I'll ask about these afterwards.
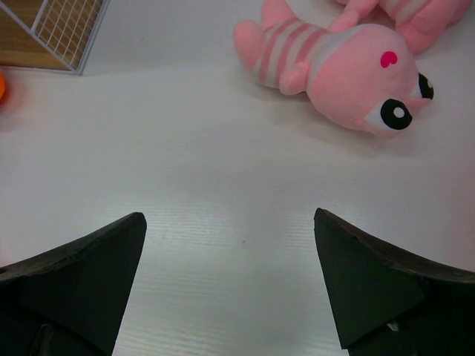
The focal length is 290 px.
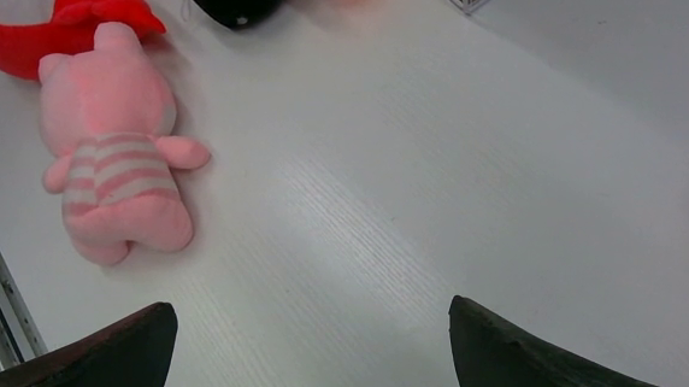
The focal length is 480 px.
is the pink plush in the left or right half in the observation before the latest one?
Right
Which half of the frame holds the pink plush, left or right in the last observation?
Left
